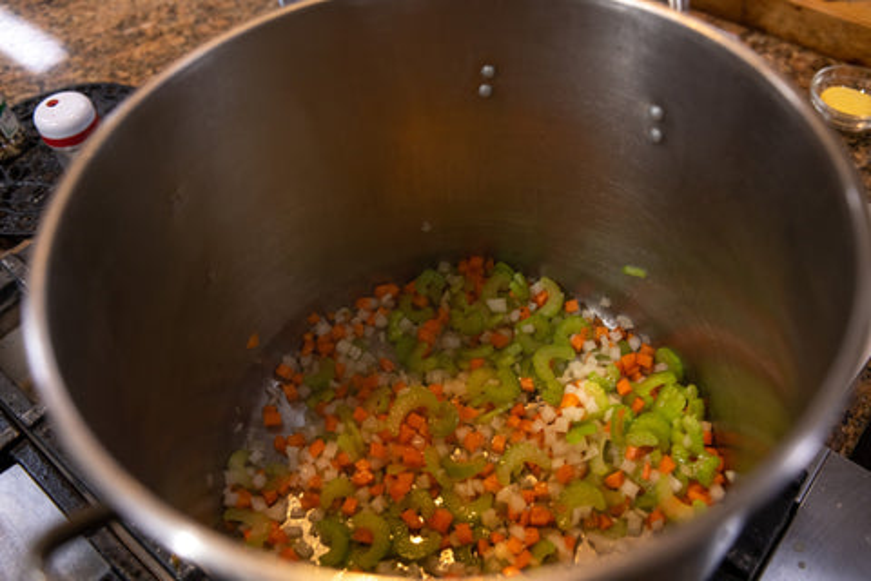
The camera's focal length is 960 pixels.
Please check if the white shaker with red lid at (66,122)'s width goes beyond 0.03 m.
yes
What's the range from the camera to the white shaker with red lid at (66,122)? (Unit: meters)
around 0.732 m
